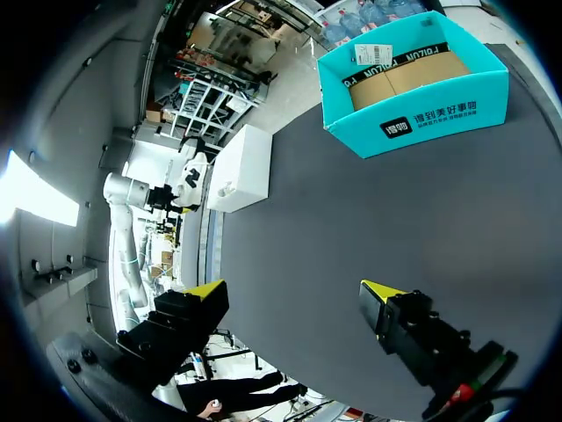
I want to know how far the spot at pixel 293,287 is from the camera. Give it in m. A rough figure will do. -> 0.54 meters or so.
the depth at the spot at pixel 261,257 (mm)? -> I'd estimate 698 millimeters.
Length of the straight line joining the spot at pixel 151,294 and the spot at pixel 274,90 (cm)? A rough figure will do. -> Straight line: 353 centimeters.
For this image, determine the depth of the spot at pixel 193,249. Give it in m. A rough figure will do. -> 1.64 meters, roughly.
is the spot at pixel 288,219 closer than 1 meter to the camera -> yes
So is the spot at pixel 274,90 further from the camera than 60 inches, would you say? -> yes
